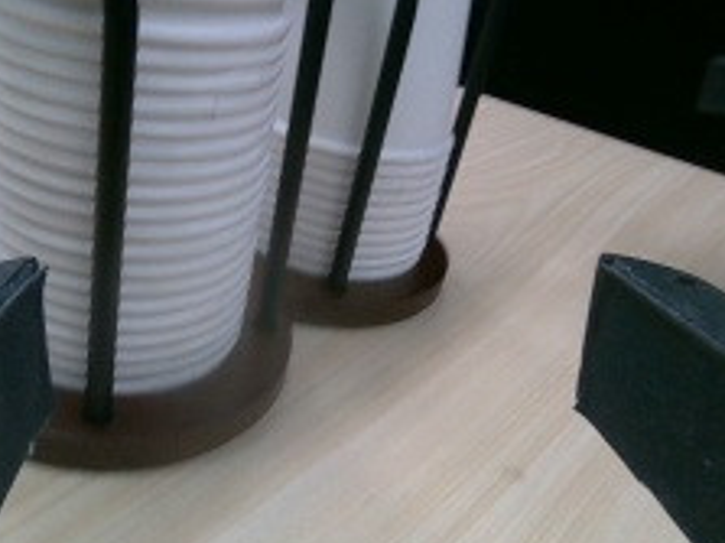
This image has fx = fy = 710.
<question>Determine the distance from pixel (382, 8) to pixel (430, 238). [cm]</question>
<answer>10.9 centimeters</answer>
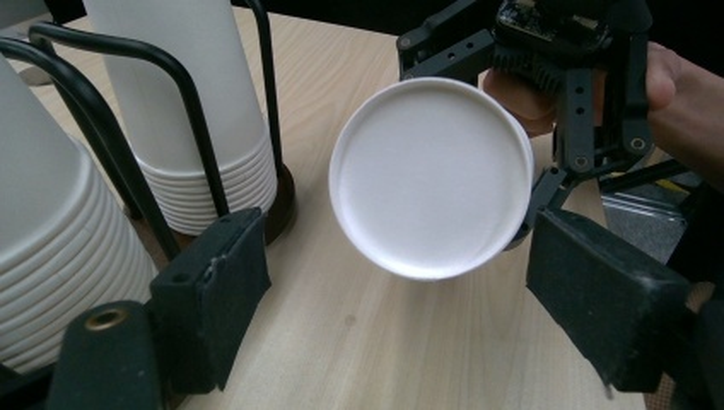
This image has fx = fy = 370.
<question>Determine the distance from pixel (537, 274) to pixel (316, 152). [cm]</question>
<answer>23.4 centimeters</answer>
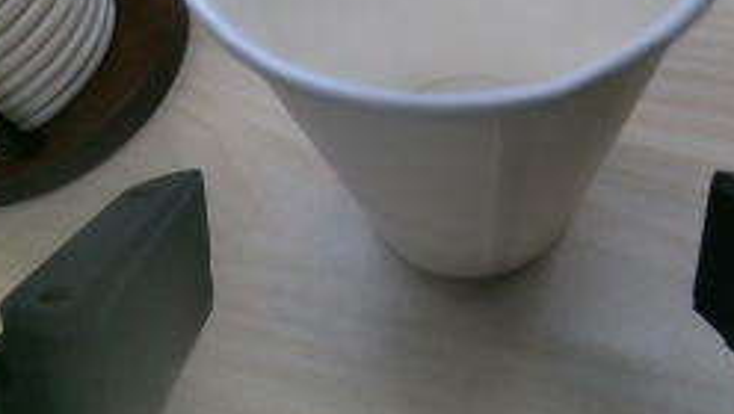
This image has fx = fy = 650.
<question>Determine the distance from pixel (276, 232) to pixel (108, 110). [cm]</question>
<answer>5.8 centimeters</answer>
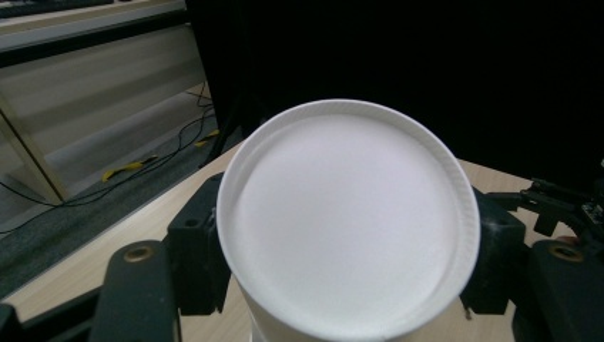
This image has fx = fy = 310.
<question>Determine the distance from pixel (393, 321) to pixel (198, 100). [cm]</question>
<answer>230.9 centimeters</answer>
